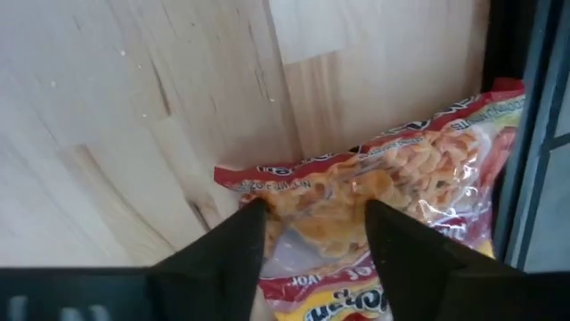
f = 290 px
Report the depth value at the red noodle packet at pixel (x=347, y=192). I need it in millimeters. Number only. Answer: 98
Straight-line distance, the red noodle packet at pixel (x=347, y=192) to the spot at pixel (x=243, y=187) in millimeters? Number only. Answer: 35
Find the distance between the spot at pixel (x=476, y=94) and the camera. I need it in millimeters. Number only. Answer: 119
